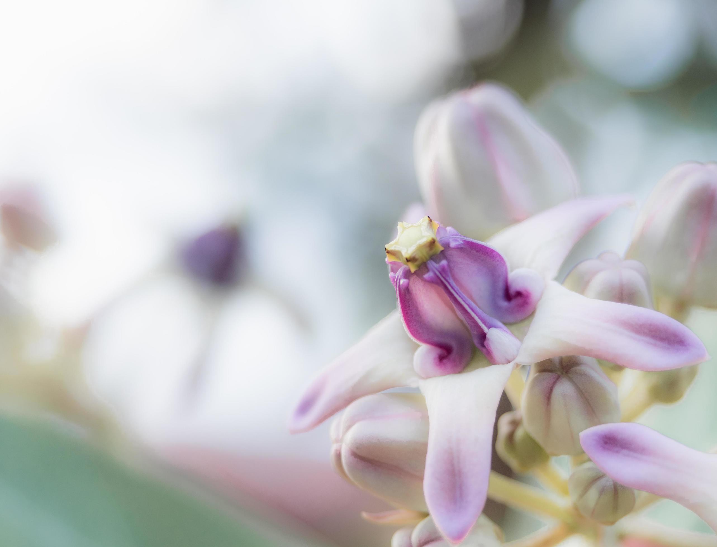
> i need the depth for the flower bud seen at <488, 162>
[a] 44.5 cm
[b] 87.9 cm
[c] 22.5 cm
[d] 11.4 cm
d
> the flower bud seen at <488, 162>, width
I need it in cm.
1.5 cm
